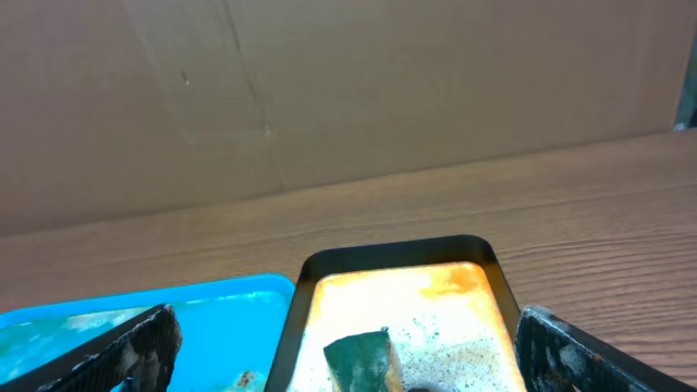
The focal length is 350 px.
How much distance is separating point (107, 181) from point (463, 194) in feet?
2.108

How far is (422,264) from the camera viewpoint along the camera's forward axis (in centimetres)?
37.1

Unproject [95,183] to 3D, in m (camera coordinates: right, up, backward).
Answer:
(-0.477, 0.021, -0.669)

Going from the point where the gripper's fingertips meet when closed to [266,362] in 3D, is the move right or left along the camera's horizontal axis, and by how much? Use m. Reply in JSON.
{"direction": "left", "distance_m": 0.070}

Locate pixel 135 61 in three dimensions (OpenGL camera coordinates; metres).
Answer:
(-0.332, 0.211, -0.555)

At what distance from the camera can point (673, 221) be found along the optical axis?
1.238 feet

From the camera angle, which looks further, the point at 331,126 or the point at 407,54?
the point at 331,126

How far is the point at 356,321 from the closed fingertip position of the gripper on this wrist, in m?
0.244

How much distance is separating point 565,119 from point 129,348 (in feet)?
2.179

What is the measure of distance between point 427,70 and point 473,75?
72mm

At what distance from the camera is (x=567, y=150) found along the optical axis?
0.584 meters

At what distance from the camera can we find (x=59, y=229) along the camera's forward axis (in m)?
0.716

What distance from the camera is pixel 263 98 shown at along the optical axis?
0.577 m

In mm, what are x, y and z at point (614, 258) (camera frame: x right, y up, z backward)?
(266, -63, -345)

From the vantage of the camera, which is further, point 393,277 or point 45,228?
point 45,228

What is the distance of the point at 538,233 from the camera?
40.3 cm

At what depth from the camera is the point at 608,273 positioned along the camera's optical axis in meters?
0.329

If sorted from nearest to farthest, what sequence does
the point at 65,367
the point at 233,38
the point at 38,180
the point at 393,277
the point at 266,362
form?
the point at 65,367 → the point at 266,362 → the point at 393,277 → the point at 233,38 → the point at 38,180

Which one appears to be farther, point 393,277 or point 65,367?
point 393,277

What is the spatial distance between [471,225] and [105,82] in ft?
1.998

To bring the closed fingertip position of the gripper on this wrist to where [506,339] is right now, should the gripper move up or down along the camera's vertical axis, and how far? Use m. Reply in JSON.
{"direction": "down", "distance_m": 0.079}

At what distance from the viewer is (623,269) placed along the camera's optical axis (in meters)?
0.331

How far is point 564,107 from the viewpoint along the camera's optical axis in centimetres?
56.7

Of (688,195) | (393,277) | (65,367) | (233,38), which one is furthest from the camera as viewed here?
(233,38)

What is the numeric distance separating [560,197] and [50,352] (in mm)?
631

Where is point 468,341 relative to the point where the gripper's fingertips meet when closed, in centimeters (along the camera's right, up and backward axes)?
(9.9, -8.3, -18.7)

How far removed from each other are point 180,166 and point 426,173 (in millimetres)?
442
